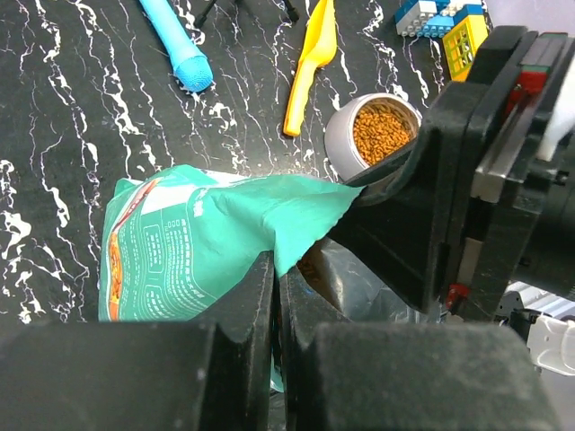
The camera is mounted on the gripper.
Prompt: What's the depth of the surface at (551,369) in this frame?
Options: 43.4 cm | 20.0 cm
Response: 43.4 cm

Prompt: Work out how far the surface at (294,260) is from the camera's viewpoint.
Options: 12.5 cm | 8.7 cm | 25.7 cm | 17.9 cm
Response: 12.5 cm

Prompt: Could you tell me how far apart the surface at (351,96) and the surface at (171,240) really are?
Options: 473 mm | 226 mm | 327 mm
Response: 473 mm

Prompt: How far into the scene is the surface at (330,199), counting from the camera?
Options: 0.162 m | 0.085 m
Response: 0.162 m

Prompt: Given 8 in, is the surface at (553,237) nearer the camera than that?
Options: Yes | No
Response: Yes

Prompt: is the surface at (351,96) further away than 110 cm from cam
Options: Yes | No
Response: No

